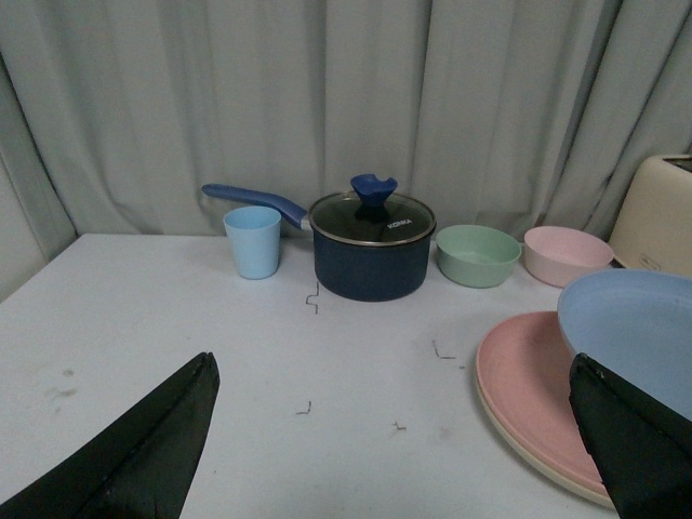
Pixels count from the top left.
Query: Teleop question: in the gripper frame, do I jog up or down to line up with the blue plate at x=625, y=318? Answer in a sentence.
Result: To aim directly at the blue plate at x=625, y=318, the end effector must shift, in its own frame, down.
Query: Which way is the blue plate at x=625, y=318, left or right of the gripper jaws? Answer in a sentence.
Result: Measured against the claw, the blue plate at x=625, y=318 lies right.
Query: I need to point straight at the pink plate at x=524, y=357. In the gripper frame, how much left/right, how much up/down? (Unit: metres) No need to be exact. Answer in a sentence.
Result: The sideways and vertical offset from the gripper's axis to the pink plate at x=524, y=357 is 0.18 m to the right and 0.25 m down.
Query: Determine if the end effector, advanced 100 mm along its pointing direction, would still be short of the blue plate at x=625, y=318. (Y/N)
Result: Y
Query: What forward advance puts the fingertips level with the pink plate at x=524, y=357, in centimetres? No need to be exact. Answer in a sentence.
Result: Counting only the direction the gripper points, the pink plate at x=524, y=357 is ahead of the jaw tips by 27 cm.
